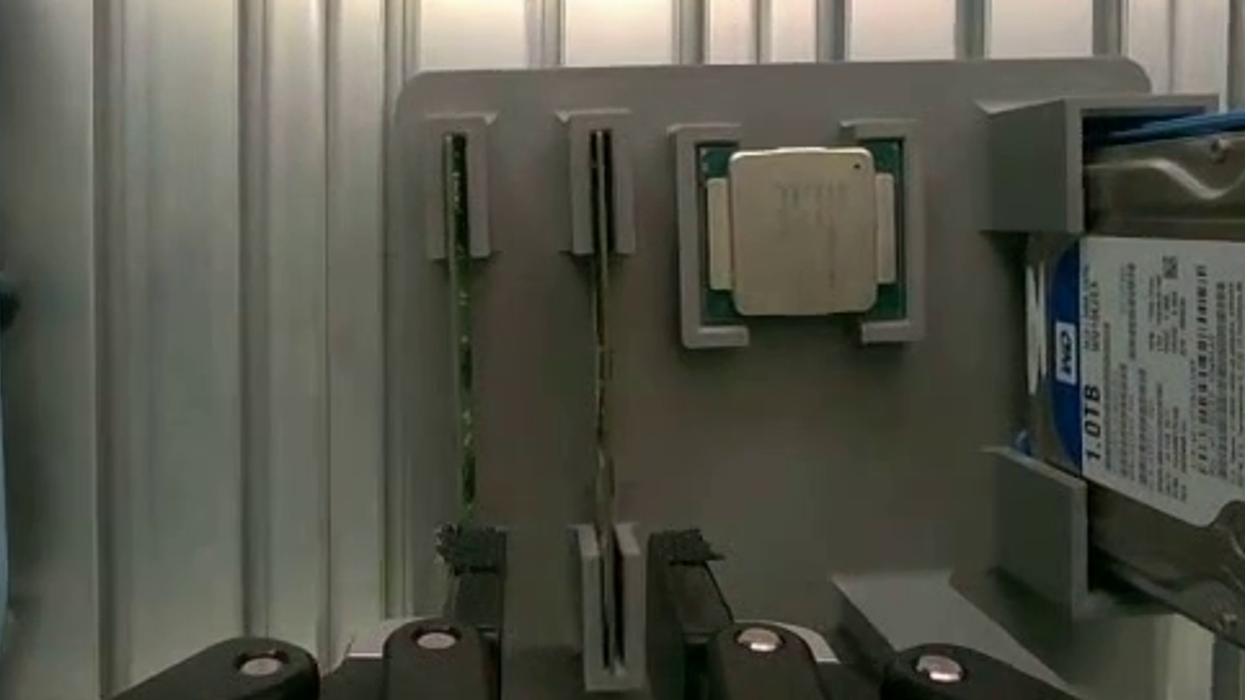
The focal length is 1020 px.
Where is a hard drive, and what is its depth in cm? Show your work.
Pixel: (1199, 321)
Edges: (1195, 117), (1195, 618)
Apparent size = 618 - 117 = 501 px
Real size ≈ 10.5 cm
Depth = focal length · real size / apparent size = 1020 · 10.5 / 501 = 21.4 cm
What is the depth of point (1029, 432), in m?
0.272
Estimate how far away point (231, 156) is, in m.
0.279
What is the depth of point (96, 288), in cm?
27.8
